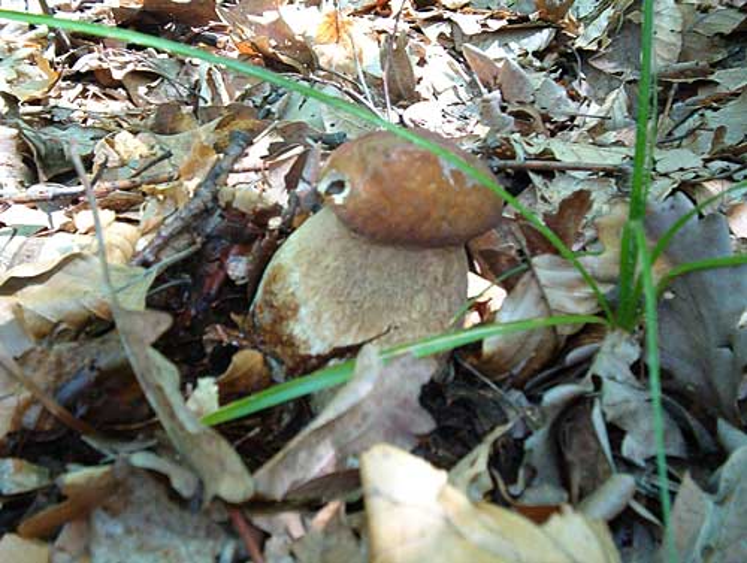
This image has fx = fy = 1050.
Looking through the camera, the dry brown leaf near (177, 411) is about 297 mm away.
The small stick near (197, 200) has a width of 7 mm.
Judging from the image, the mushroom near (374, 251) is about 93 mm long.
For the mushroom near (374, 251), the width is 63 mm.
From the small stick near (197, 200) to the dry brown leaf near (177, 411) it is 109 mm.
